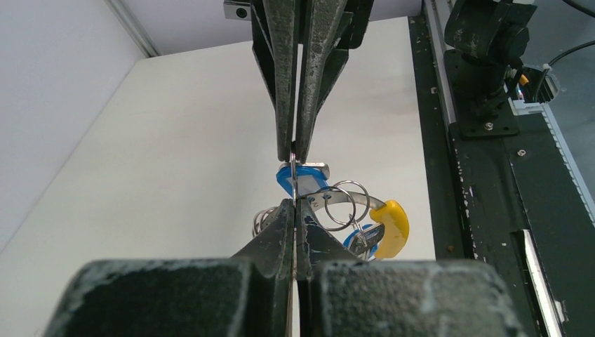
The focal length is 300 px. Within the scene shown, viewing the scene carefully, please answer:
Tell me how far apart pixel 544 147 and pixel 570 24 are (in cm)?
27.6

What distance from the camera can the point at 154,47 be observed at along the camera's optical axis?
2.772 ft

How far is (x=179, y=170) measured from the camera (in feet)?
1.74

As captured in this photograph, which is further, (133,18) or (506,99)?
(133,18)

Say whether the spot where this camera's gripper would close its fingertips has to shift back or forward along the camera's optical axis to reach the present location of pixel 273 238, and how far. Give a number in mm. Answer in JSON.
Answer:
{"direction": "back", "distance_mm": 56}

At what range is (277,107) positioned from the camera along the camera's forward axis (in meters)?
0.12

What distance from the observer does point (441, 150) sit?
432 mm

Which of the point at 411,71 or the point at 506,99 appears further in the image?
the point at 411,71

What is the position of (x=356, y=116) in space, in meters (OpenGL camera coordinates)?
(0.093, 0.090, -0.501)

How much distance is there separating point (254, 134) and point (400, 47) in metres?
0.33

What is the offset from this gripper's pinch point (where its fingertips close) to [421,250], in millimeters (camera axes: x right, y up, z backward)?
(144, -76, -202)

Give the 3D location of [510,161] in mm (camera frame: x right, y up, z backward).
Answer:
(267, 12, -380)

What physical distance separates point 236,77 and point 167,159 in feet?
0.76

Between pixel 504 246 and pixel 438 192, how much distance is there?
9.5 cm

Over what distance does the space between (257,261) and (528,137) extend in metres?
0.45

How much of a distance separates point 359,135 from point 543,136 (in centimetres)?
23.9

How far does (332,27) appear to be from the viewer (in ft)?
0.38

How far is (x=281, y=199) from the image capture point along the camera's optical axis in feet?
1.46

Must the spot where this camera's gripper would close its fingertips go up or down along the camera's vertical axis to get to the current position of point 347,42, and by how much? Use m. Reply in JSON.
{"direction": "up", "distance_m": 0.088}

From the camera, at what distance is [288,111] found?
121mm

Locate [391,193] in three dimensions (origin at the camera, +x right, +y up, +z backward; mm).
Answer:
(123, -30, -404)

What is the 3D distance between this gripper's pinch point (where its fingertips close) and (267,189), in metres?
0.31

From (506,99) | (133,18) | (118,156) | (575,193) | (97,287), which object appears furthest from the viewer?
(133,18)

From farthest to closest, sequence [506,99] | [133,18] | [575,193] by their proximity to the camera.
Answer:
[133,18], [506,99], [575,193]

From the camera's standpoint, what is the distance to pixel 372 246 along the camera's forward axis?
16.7cm

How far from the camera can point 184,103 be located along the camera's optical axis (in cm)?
64.8

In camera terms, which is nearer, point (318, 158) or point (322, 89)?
point (322, 89)
